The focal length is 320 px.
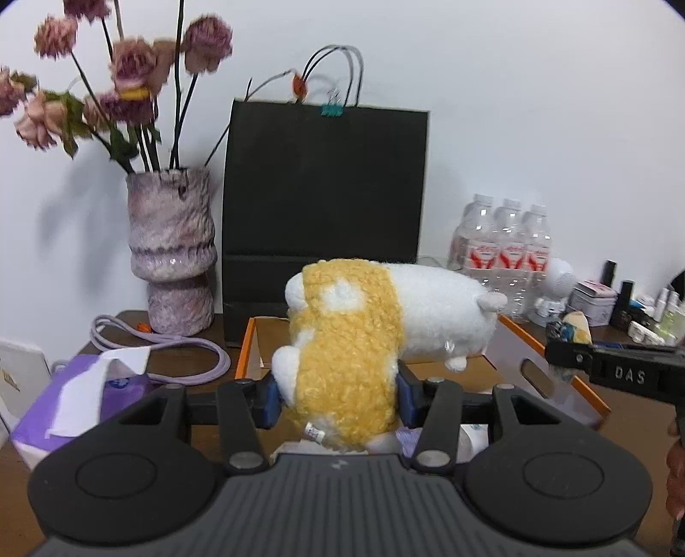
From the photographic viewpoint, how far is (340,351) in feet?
0.400

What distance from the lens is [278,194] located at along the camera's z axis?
1.246ft

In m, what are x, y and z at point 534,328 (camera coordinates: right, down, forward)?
(0.375, 0.079, 0.535)

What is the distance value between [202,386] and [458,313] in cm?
30.8

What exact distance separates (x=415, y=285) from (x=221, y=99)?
1.502 ft

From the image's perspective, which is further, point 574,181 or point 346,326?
point 574,181

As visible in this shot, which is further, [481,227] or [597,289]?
[597,289]

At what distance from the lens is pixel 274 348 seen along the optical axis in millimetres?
375

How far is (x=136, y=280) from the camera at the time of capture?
1.660ft

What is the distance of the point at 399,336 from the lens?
14.3cm

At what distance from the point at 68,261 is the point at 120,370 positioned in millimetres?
474

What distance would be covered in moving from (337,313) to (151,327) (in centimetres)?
43.0

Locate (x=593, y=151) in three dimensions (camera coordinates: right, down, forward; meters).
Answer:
(0.556, -0.299, 0.489)

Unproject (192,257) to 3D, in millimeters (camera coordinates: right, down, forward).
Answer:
(-200, -41, 399)

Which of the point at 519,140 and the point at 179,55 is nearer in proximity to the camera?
the point at 179,55

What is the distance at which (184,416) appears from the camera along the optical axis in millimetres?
80

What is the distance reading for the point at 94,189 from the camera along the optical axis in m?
0.441

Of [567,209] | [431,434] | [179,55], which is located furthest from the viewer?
[567,209]

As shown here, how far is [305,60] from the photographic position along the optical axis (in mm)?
409

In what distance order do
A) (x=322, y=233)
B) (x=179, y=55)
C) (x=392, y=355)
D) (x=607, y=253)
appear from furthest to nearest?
(x=607, y=253)
(x=322, y=233)
(x=179, y=55)
(x=392, y=355)

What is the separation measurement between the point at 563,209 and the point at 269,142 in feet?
1.890

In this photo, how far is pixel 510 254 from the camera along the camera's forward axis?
493 mm

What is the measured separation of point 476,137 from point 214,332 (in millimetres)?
539
